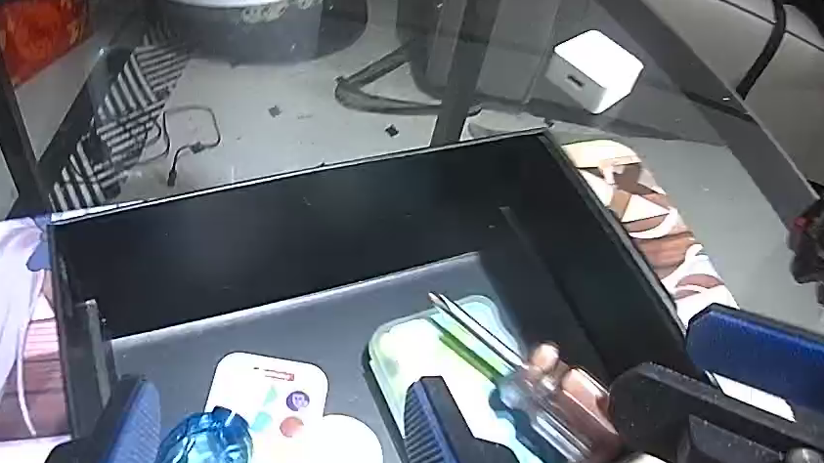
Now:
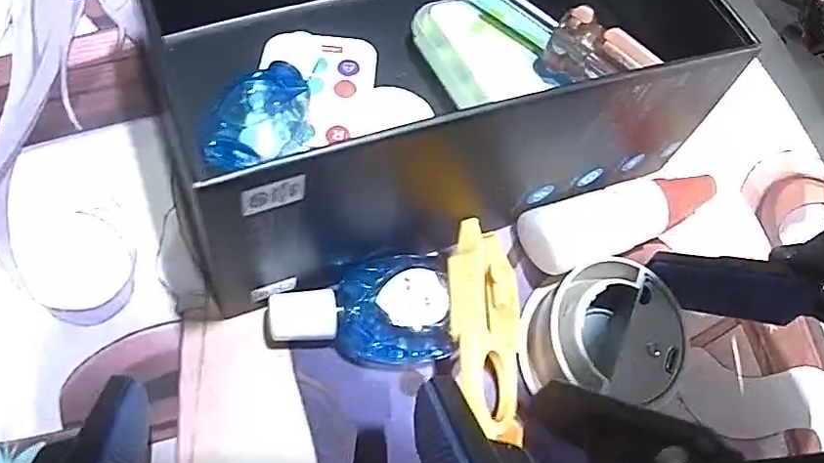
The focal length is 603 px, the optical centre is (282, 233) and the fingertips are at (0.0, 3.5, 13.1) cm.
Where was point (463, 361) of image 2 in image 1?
out of view
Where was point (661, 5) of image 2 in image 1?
[630, 327]
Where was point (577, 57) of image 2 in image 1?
[532, 404]
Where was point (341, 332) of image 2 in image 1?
out of view
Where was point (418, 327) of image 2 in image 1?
out of view
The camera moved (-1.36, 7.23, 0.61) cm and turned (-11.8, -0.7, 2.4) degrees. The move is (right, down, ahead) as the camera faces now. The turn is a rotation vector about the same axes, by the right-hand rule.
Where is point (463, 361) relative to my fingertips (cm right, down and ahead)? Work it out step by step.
Match in image 1: out of view, so can't triangulate
Depth by eye ≈ 15.0 cm
Right of the camera ≈ 4.7 cm
Down from the camera ≈ 3.3 cm
From the fingertips = (right, down, depth) - fingertips = (4.7, 3.3, 15.0) - (0.0, 3.5, 13.1) = (4.7, -0.2, 1.9) cm
Is that point where the fingertips would close? no
